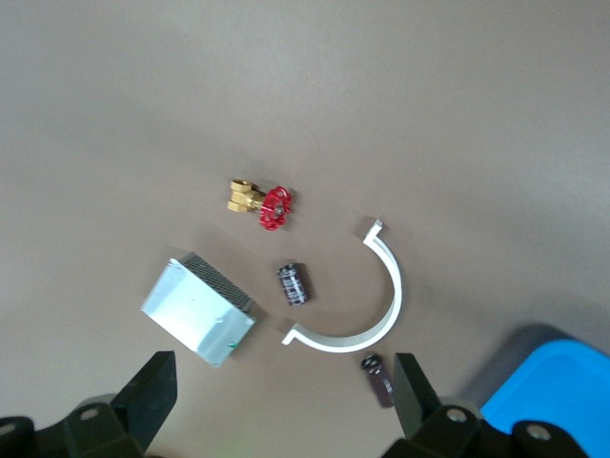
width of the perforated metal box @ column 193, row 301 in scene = 5.1 in
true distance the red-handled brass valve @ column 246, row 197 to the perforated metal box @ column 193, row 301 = 6.0 in
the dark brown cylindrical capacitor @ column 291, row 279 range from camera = 17.5 in
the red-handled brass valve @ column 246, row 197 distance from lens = 17.0 in
